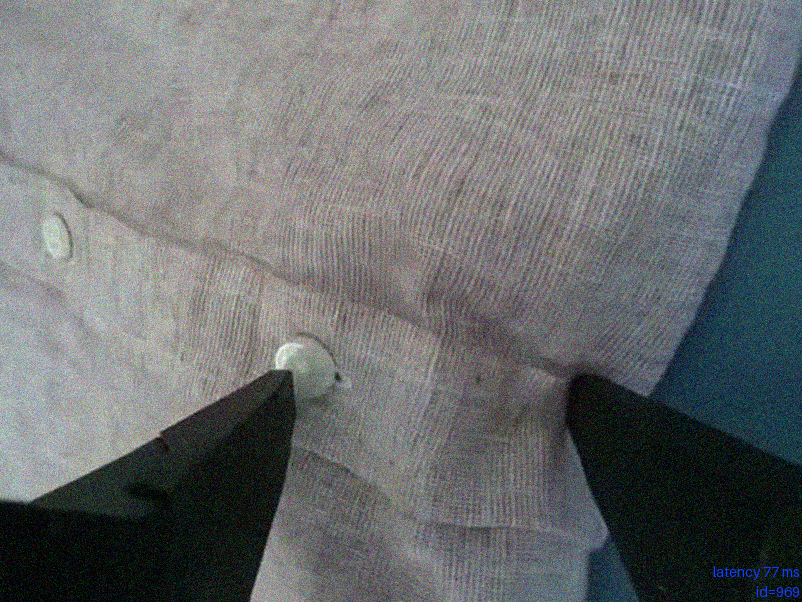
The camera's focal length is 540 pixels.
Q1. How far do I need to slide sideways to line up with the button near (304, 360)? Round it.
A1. 3 cm left.

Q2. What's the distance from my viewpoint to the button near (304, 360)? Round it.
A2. Approx. 11 cm.

